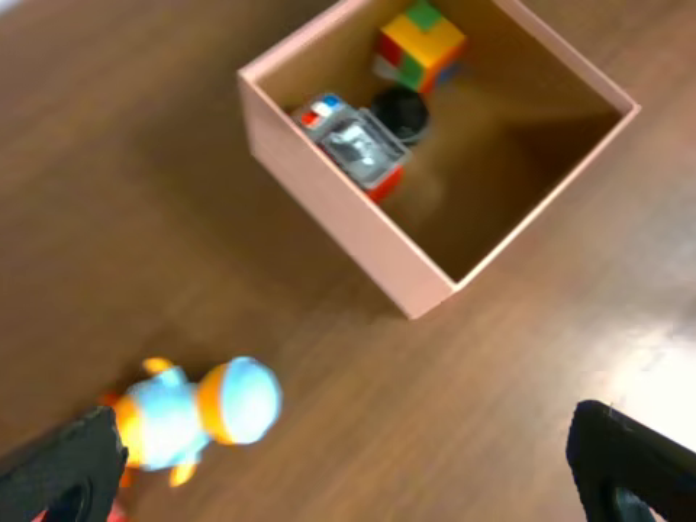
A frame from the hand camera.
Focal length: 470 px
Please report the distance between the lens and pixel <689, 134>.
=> 433mm.
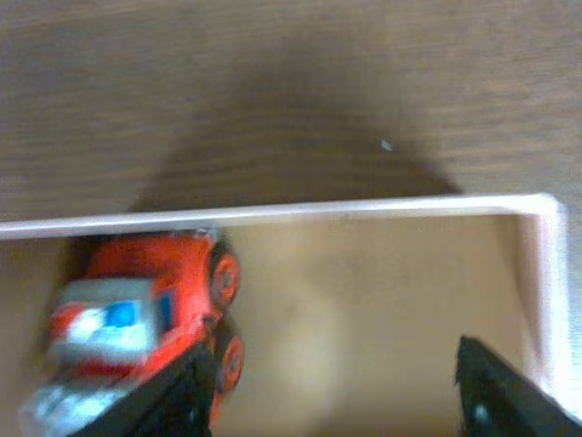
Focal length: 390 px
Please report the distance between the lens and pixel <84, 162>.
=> 239mm.
